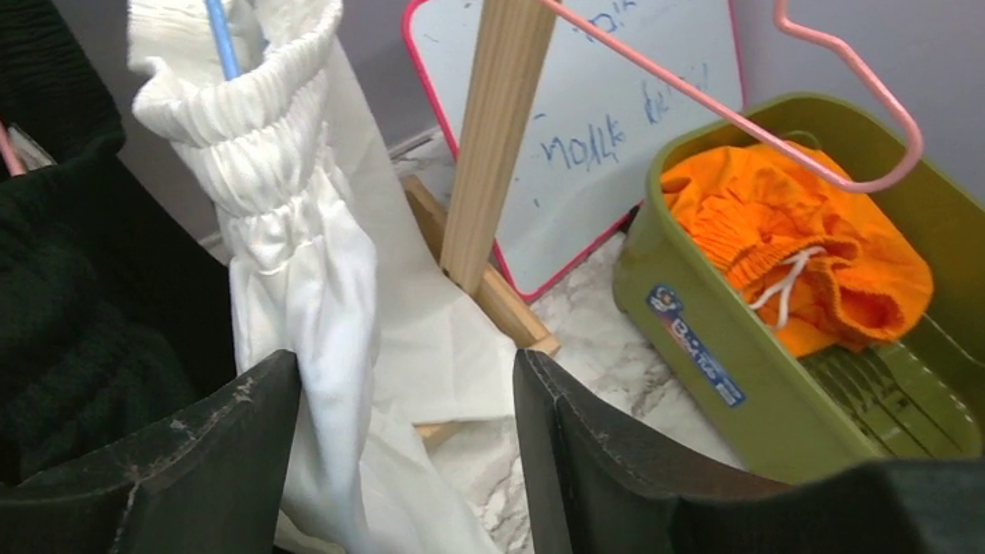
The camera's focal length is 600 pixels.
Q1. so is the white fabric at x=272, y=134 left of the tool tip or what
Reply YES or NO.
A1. YES

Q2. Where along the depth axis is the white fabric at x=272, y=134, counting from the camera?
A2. 126 mm

